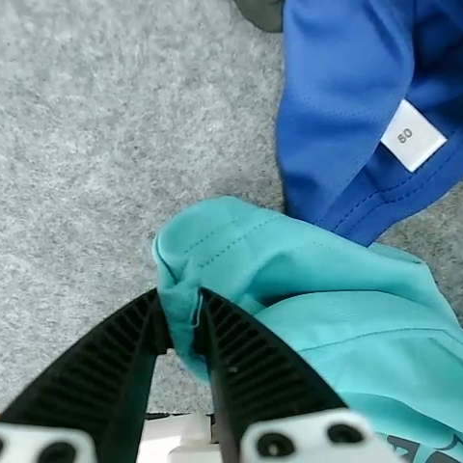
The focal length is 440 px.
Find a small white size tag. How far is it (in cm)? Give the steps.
Location: (413, 141)
Endpoints: (392, 119), (429, 156)
Size in pixels = √((429 − 392)² + (156 − 119)²) = 52 px
True size ≈ 1.6 cm
Depth = focal length × true size ÷ size in pixels = 440 × 1.6 ÷ 52 = 13.5 cm
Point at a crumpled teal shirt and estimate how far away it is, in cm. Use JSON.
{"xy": [327, 289], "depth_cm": 16.1}
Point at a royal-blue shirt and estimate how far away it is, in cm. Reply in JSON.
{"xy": [356, 68], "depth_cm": 13.4}
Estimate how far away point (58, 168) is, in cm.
16.5
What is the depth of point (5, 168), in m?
0.165
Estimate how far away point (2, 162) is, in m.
0.164
